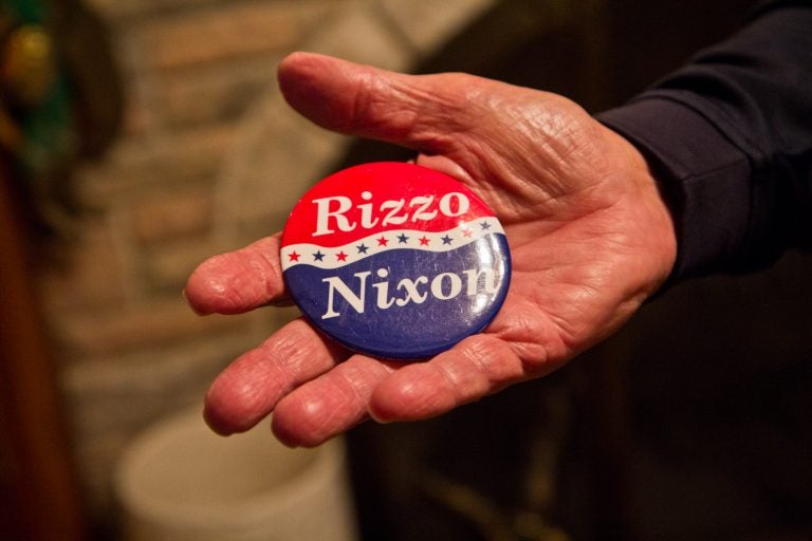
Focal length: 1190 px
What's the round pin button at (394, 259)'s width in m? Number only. 0.071
